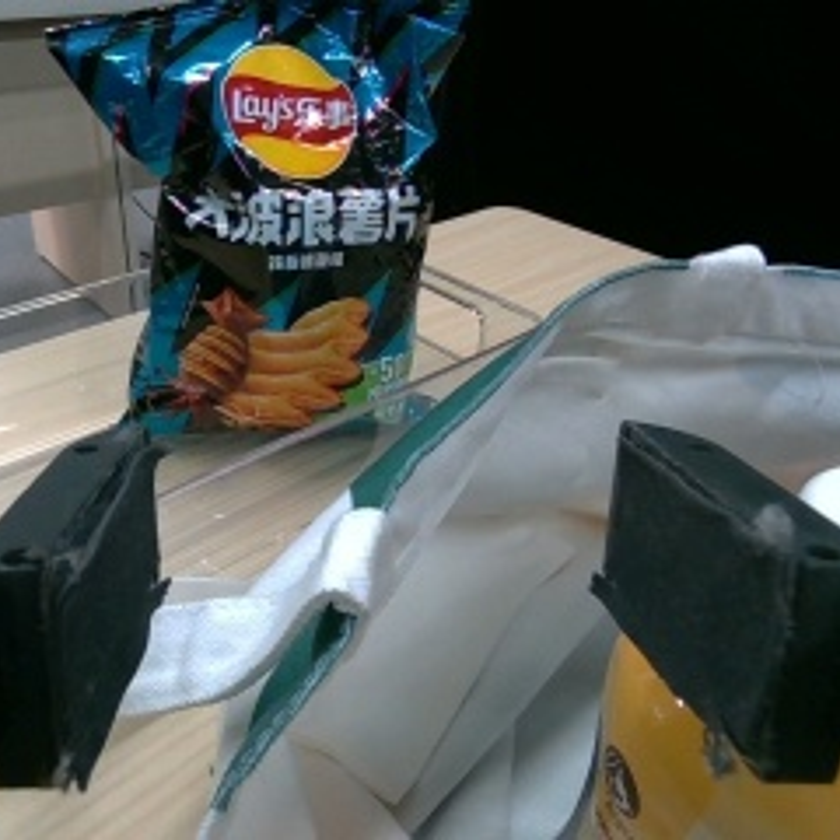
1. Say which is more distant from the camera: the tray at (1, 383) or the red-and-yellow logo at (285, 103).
I think the tray.
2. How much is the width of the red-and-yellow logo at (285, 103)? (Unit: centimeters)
It measures about 5.7 centimeters.
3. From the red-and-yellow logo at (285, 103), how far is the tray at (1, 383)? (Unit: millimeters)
roughly 230 millimeters
